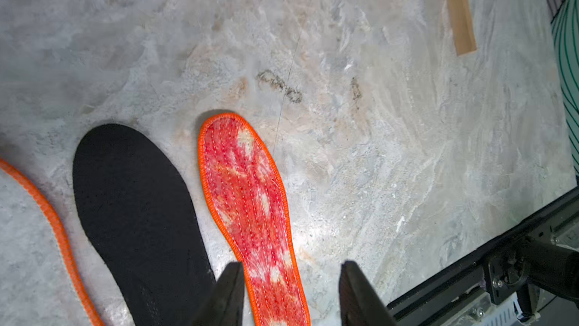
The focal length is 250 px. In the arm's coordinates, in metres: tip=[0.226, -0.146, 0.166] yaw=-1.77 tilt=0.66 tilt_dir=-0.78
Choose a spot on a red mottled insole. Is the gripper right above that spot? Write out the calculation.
Red mottled insole: at (243, 188)
Spot straight below the gripper: (226, 198)
Gap right in the picture ~ 0.016 m
Gap up in the picture ~ 0.007 m
Picture right, in the arm's axes = (cos(yaw), sin(yaw)) = (cos(-1.77), sin(-1.77)) = (-0.198, -0.980)
Picture up, in the arm's axes = (-sin(yaw), cos(yaw)) = (0.980, -0.198)
Move = gap right * picture right + gap up * picture up = 0.016 * (-0.198, -0.980) + 0.007 * (0.980, -0.198) = (0.004, -0.017) m
Goal = tip + move = (0.226, -0.146) + (0.004, -0.017) = (0.230, -0.163) m
Length of the move = sqrt(0.004**2 + (-0.017)**2) = 0.017 m
Lined up (within 0.02 m)? 0.017 < 0.02, so yes
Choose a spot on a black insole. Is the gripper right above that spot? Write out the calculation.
Black insole: at (136, 212)
Spot straight below the gripper: (226, 198)
Gap right in the picture ~ -0.075 m
Gap up in the picture ~ -0.006 m
Picture right, in the arm's axes = (cos(yaw), sin(yaw)) = (cos(-1.77), sin(-1.77)) = (-0.198, -0.980)
Picture up, in the arm's axes = (-sin(yaw), cos(yaw)) = (0.980, -0.198)
Move = gap right * picture right + gap up * picture up = -0.075 * (-0.198, -0.980) + (-0.006) * (0.980, -0.198) = (0.009, 0.075) m
Goal = tip + move = (0.226, -0.146) + (0.009, 0.075) = (0.235, -0.071) m
Length of the move = sqrt(0.009**2 + 0.075**2) = 0.076 m
Lined up (within 0.02 m)? 0.076 >= 0.02, so no
